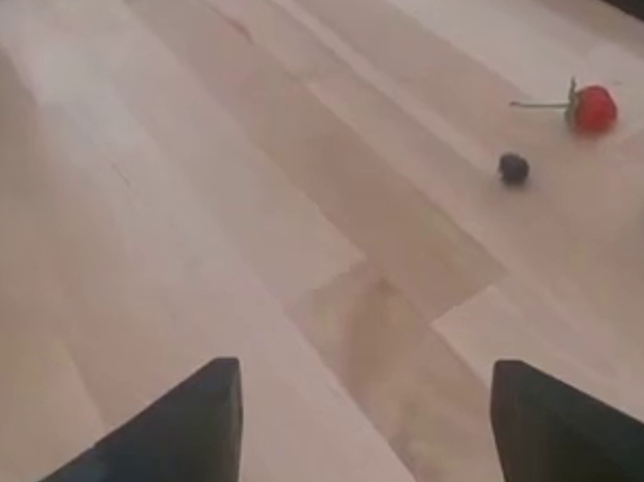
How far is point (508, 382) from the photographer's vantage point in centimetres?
10.3

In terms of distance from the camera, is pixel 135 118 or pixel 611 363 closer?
pixel 611 363

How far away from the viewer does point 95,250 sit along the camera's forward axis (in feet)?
1.17

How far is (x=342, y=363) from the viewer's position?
11.45 inches

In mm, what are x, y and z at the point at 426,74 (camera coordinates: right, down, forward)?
(64, -101, 421)

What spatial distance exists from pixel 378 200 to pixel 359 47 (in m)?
0.14

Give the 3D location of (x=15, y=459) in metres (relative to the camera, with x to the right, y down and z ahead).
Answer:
(-0.129, 0.092, 0.279)

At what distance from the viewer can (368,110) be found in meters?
0.41

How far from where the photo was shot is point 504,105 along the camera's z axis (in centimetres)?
39.1

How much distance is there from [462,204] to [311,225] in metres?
0.08

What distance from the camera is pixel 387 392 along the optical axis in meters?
0.28

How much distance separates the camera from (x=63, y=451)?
10.98 inches

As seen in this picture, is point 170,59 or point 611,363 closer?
point 611,363

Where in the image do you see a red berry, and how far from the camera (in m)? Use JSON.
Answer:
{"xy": [590, 107], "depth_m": 0.361}

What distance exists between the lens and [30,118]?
0.45 meters

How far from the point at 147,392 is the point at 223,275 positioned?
0.07 meters

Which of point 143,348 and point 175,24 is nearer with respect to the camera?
point 143,348

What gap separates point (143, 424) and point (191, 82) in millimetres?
396
